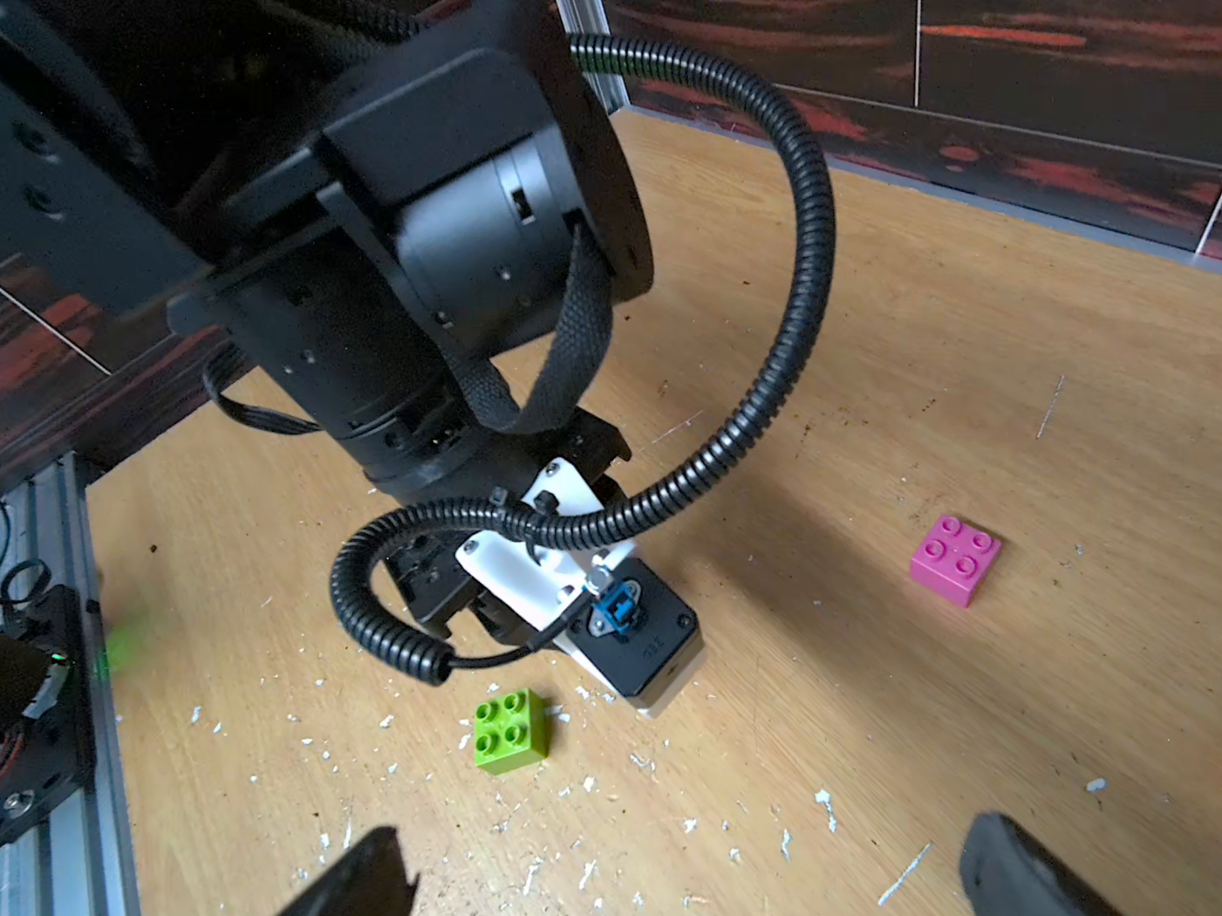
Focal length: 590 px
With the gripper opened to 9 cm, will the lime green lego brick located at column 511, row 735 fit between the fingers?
yes
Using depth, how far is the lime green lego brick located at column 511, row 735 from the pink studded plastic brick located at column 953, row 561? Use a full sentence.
A string stretched from the lime green lego brick located at column 511, row 735 to the pink studded plastic brick located at column 953, row 561 would measure 23.9 cm.
